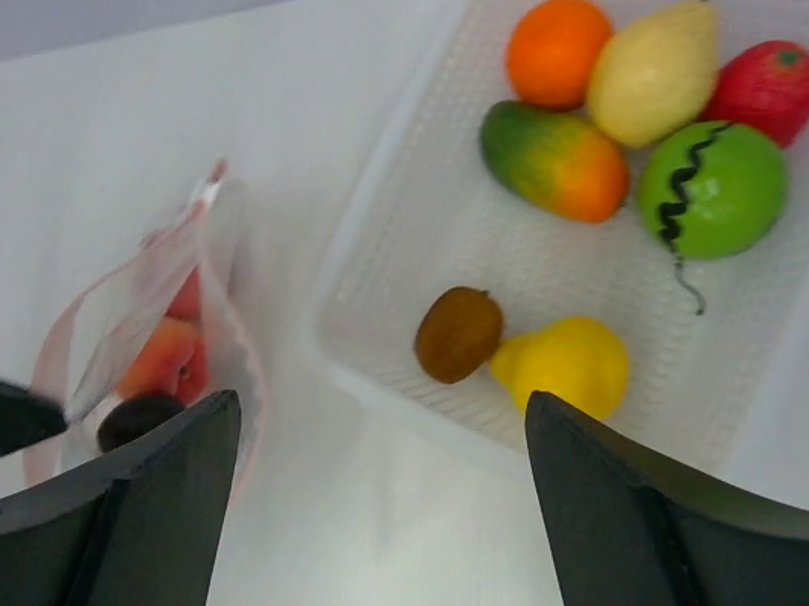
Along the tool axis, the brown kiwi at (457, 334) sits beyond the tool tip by 17 centimeters.
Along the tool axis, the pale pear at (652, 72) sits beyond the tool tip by 26 centimeters.
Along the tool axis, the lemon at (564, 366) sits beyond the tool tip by 13 centimeters.
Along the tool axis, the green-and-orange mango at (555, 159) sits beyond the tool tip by 26 centimeters.
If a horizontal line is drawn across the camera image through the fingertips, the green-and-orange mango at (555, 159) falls above it.
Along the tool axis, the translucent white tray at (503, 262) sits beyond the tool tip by 25 centimeters.
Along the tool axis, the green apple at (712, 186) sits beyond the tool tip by 20 centimeters.
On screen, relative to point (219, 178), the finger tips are lower.
